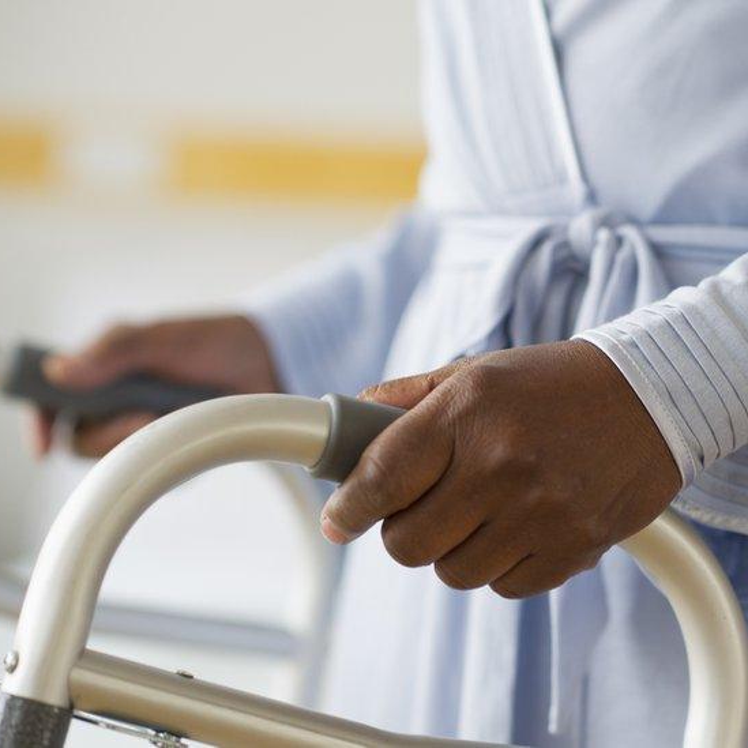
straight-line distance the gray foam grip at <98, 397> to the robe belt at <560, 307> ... 33.4 cm
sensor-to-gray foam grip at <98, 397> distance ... 105.5 cm
